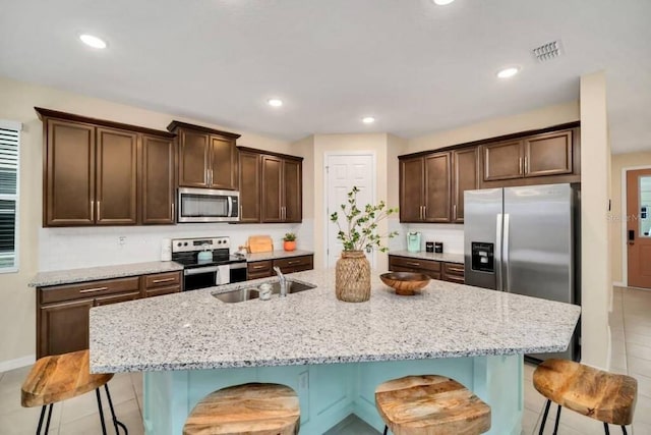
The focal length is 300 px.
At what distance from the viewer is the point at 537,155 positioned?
3.32m

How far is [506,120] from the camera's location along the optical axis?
3795mm

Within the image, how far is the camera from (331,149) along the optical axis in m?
4.51

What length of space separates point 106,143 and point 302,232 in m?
2.77

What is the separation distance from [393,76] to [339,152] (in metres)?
1.83

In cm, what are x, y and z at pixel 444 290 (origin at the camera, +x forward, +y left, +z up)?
(206, -82, -51)

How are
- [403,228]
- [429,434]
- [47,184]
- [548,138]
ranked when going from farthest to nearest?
[403,228], [548,138], [47,184], [429,434]

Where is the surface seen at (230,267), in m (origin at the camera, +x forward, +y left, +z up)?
(3.59, 1.15, -0.60)

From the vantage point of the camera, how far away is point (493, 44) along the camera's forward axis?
2213 millimetres

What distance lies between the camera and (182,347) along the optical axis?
3.90ft

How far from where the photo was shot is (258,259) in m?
3.90

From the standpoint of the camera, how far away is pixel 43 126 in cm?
278

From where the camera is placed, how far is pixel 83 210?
291 centimetres

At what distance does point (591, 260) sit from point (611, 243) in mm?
4230

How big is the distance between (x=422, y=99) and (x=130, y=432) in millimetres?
3801

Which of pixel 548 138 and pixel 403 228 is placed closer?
pixel 548 138

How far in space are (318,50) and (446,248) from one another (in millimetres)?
3302

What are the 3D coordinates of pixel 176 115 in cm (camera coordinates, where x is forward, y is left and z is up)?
(372, 188, 128)

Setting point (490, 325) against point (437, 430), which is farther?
point (490, 325)

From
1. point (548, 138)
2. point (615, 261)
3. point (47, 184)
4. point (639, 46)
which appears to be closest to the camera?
point (639, 46)

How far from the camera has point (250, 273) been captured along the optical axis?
384 cm

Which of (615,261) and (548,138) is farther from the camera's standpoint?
(615,261)

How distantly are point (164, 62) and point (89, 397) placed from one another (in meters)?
2.78
